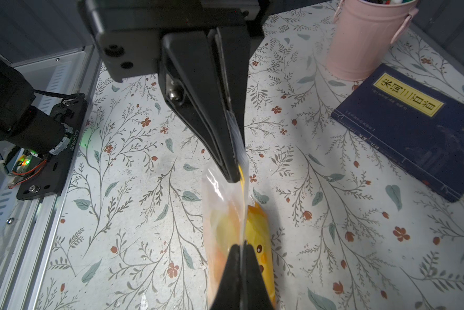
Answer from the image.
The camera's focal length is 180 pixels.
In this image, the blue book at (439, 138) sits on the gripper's right.
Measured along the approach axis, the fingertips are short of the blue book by 162 mm.
